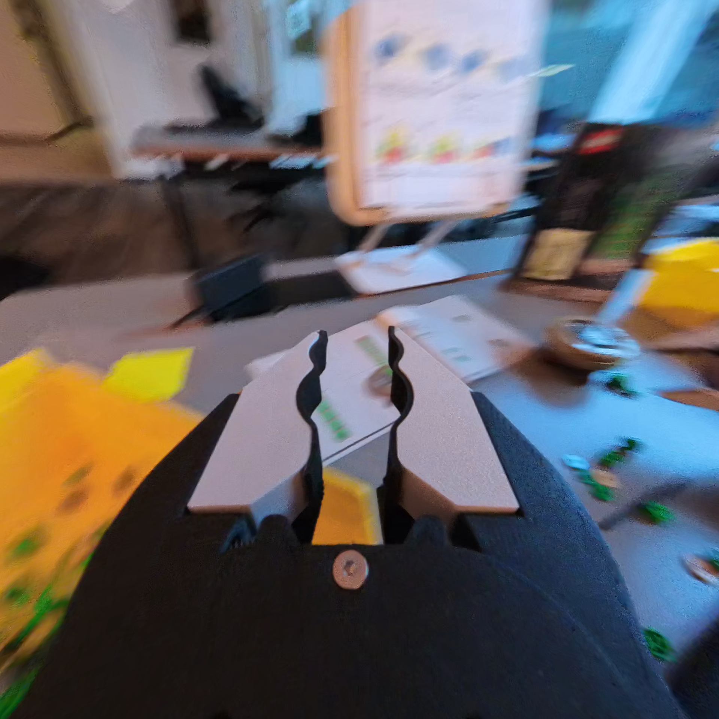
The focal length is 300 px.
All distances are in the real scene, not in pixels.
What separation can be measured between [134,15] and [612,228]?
453.2 cm

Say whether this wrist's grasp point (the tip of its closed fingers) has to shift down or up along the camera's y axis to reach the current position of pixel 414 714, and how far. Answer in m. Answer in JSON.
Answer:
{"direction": "down", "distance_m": 0.058}

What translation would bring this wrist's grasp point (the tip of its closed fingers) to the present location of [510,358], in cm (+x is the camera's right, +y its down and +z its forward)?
(21.7, 1.2, 28.1)

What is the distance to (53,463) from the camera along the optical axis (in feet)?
0.836

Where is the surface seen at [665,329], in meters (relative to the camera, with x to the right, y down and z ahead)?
(0.529, -0.052, 0.522)

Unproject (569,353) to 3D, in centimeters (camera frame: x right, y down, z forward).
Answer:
(26.5, -0.7, 38.1)

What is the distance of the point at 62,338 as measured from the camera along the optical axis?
0.398 meters

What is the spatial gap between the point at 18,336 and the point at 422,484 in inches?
22.41

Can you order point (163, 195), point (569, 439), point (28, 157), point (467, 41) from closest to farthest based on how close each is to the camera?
1. point (569, 439)
2. point (467, 41)
3. point (163, 195)
4. point (28, 157)

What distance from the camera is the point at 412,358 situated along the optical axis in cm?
11.0

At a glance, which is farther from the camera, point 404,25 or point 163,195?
point 163,195

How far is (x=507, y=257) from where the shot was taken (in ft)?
2.349

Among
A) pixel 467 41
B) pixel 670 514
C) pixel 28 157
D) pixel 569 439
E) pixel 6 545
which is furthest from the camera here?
pixel 28 157

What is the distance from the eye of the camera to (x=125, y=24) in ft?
9.232

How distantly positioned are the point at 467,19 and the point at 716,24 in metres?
7.828

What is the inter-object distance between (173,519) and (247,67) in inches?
184.84

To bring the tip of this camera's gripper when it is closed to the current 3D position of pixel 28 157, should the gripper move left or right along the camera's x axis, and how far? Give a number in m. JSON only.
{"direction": "left", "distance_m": 4.124}

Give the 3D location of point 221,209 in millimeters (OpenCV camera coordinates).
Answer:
(-1377, -1489, 3002)

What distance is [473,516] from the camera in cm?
6.2

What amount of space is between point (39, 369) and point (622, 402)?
60.0 centimetres

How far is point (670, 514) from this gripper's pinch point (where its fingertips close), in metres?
0.337

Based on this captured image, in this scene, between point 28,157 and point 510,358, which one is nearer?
point 510,358

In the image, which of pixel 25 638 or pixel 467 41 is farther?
pixel 467 41

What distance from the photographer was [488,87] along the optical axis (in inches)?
17.74

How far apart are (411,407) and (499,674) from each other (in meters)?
0.056

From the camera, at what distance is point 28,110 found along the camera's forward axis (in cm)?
391.7

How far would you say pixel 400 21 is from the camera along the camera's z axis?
1.246 ft
